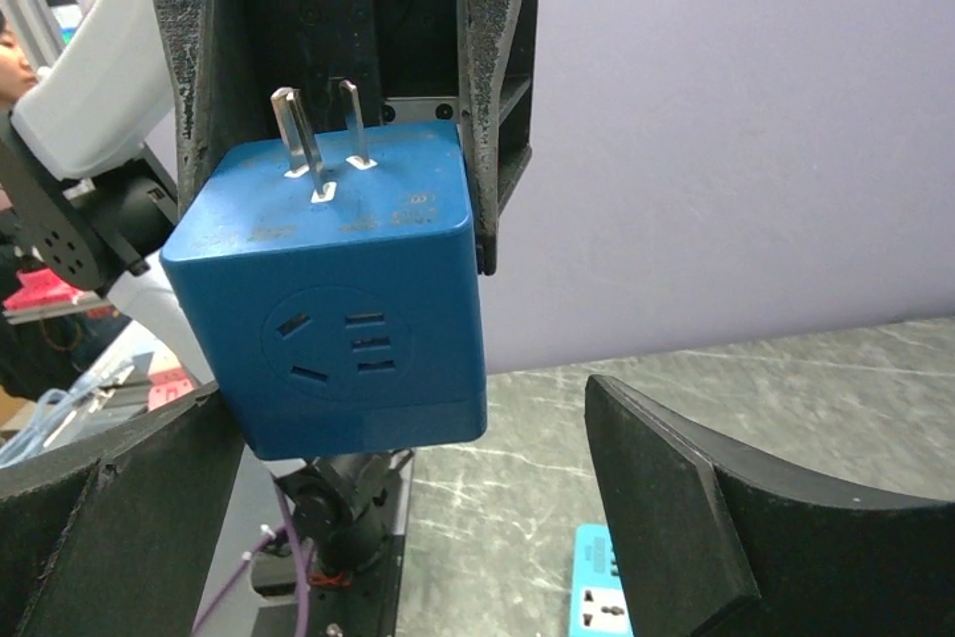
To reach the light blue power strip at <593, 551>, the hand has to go right.
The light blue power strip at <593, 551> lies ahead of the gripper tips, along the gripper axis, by 7.6 cm.
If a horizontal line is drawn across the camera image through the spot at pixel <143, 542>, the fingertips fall above it.
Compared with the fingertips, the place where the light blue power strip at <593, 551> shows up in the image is lower.
